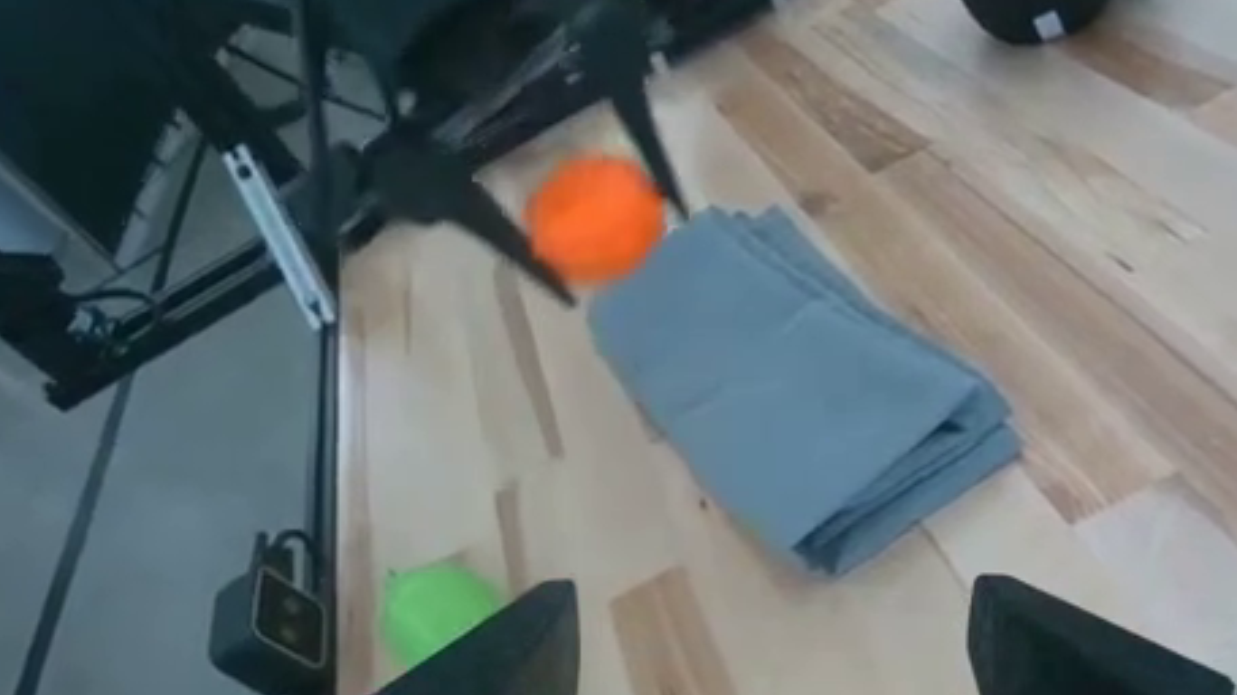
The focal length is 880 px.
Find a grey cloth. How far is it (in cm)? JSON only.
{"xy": [836, 427], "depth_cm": 35.9}
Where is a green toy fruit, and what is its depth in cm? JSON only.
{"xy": [438, 601], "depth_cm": 36.8}
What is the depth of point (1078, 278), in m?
0.397
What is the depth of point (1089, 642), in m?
0.084
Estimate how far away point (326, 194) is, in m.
0.317
